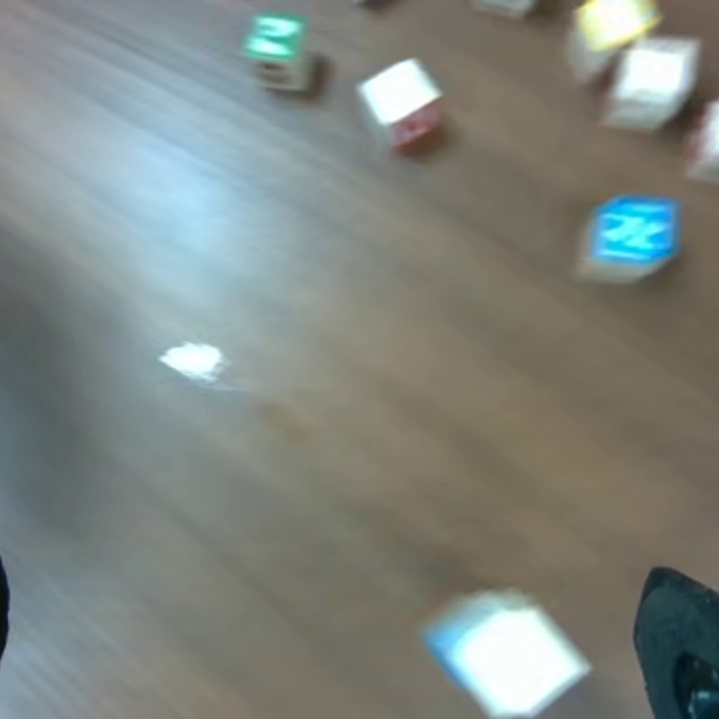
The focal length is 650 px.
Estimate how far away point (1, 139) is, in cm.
43.8
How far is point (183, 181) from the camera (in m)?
0.408
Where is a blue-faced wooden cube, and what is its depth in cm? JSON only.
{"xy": [631, 237], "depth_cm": 32.3}
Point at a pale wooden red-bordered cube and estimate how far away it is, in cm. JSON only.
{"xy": [398, 93], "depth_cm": 36.1}
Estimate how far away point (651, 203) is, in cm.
32.5
